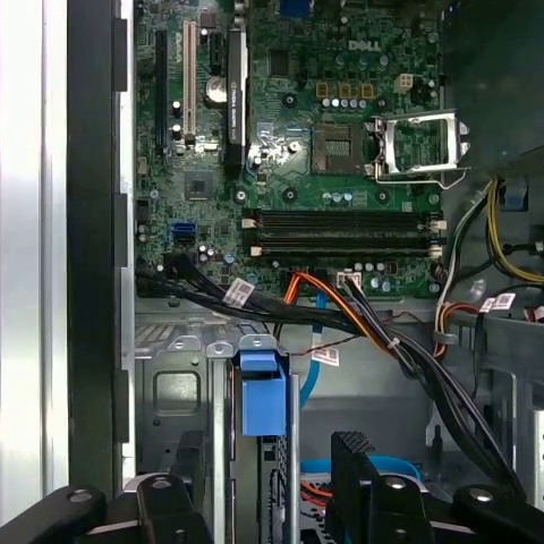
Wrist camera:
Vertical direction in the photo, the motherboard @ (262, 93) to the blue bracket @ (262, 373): down.
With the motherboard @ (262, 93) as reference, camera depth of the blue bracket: closer.
